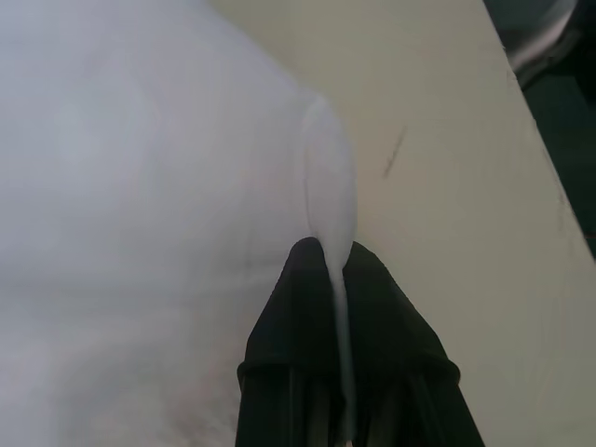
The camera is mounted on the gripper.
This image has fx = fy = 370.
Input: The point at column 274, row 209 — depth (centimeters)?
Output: approx. 10.3 cm
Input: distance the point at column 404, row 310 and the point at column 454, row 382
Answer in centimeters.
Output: approx. 1.4 cm
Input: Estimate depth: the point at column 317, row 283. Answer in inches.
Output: approx. 2.8 in
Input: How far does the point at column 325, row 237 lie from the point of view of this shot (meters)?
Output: approx. 0.086 m
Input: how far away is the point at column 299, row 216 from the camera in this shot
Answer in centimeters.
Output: approx. 9.9 cm
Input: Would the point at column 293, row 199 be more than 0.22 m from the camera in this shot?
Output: no
